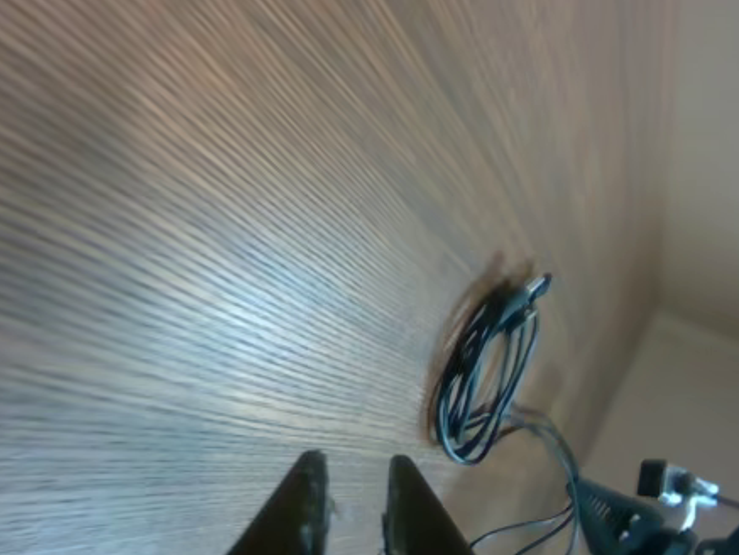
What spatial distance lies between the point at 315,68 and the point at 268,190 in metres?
0.037

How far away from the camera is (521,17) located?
0.789 feet

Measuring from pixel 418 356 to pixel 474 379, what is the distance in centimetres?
7.7

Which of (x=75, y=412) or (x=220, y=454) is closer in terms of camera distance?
(x=75, y=412)

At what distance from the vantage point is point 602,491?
1.763 ft

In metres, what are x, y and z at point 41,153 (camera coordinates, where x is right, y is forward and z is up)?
(-0.065, 0.107, 0.024)

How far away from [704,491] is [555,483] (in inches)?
9.28

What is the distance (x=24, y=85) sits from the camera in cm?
10.1

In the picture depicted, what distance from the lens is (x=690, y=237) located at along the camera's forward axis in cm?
77.2

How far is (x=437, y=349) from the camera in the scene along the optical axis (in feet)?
0.943

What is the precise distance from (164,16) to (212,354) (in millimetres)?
91

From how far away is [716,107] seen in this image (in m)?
0.518

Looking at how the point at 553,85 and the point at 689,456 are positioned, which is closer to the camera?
the point at 553,85

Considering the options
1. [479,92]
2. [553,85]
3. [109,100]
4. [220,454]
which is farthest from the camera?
[553,85]

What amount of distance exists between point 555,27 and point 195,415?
0.243m

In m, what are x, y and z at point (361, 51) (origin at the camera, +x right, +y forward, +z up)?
(-0.003, 0.169, 0.069)

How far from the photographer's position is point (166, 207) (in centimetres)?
13.3

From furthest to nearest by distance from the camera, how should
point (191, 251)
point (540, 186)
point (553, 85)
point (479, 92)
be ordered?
1. point (540, 186)
2. point (553, 85)
3. point (479, 92)
4. point (191, 251)

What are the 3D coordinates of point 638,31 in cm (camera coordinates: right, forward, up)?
(18.1, 37.1, 16.6)

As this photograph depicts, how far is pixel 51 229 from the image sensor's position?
113mm

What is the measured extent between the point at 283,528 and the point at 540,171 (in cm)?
28.9

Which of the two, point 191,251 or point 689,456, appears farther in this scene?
point 689,456

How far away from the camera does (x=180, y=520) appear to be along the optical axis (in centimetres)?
17.5
